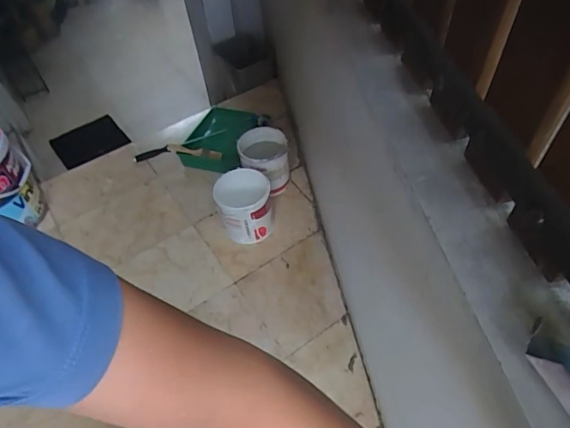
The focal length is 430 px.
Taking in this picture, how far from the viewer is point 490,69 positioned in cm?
50.3

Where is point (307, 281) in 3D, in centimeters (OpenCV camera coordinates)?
(7.3, 21.8, 139.8)

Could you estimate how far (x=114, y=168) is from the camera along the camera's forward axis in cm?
177.4

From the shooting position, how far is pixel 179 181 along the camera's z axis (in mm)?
1738

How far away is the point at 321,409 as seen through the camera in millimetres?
268

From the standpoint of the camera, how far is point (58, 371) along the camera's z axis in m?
0.194

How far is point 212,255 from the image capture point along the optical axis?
1.493 metres

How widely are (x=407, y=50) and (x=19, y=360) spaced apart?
0.719 metres

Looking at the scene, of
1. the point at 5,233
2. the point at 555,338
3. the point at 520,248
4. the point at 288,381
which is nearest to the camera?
the point at 5,233

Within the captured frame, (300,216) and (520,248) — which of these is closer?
(520,248)

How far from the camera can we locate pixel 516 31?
1.508 feet

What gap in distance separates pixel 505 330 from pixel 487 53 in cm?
31.6

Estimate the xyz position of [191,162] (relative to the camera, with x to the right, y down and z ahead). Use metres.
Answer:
(-0.368, -0.200, 1.717)

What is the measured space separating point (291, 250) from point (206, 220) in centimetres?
34.5

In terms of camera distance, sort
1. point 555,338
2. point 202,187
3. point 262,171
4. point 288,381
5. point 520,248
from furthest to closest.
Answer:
point 202,187 > point 262,171 > point 520,248 > point 555,338 > point 288,381

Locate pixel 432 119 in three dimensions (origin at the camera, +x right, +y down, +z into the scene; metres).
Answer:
(0.220, -0.140, 0.635)

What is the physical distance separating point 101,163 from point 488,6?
163.8 cm

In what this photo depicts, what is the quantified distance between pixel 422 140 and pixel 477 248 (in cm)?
19.1

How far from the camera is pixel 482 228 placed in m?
0.528

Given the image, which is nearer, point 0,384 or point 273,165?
point 0,384

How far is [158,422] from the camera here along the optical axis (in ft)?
0.774

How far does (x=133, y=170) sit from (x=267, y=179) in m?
0.611

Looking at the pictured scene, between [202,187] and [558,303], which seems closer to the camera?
[558,303]
